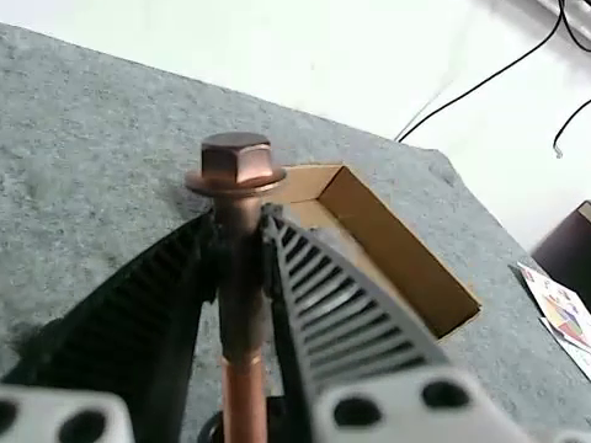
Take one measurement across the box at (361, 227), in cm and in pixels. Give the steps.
Physical size ~ 17.0 cm
Opposite edges: (289, 167), (471, 318)
Size in the image = sqrt((471 - 289)**2 + (318 - 167)**2) = 236 px
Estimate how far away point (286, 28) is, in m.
0.567
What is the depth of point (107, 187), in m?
0.347
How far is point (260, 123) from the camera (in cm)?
55.6
